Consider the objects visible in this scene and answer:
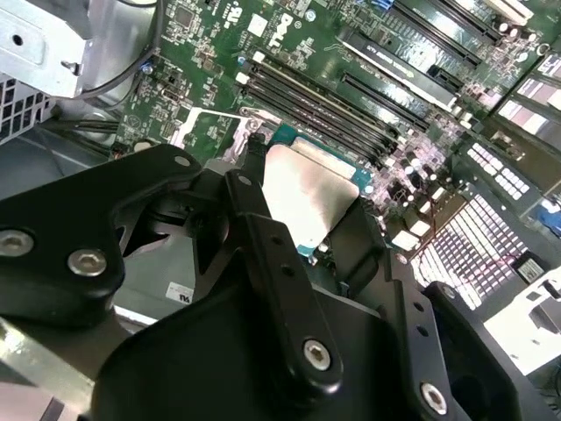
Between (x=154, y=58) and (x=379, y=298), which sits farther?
(x=154, y=58)

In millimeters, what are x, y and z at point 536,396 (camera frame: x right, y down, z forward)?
(61, 44, 81)

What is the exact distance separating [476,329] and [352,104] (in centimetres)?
24.0

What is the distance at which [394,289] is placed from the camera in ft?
0.32

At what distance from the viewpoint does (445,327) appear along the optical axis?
101mm

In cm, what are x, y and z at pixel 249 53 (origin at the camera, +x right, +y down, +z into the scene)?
(-2.4, -12.6, 28.3)

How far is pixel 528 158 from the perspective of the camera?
24.7cm

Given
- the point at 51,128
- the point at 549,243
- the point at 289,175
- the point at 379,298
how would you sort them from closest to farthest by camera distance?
1. the point at 379,298
2. the point at 289,175
3. the point at 549,243
4. the point at 51,128

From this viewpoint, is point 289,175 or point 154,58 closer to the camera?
point 289,175

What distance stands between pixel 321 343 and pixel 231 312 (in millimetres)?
19

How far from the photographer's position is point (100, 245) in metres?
0.07

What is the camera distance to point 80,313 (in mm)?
59

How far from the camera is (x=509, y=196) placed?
0.815ft

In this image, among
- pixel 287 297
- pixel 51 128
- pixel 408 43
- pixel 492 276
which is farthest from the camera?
pixel 51 128

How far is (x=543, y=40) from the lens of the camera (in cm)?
27.1

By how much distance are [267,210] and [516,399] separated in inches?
2.92

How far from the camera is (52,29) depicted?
0.664 feet

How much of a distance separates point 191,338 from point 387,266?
7.2 centimetres

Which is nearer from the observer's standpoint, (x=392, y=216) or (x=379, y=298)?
(x=379, y=298)

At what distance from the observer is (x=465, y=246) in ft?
0.95

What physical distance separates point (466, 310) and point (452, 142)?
256 mm

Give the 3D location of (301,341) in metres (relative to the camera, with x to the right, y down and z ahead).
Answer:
(0.004, 0.024, 0.062)

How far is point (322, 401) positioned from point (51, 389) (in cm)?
4.6
